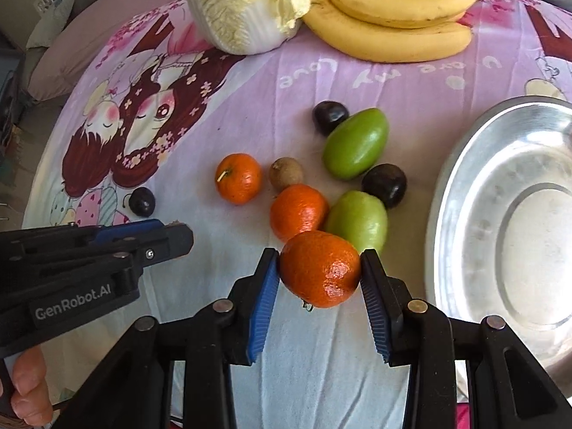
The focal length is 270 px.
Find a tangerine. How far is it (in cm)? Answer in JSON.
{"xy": [317, 264], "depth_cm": 10.3}
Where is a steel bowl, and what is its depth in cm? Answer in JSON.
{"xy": [540, 231], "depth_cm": 14.6}
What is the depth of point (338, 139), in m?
0.174
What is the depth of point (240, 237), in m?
0.191
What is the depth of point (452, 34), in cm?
19.7
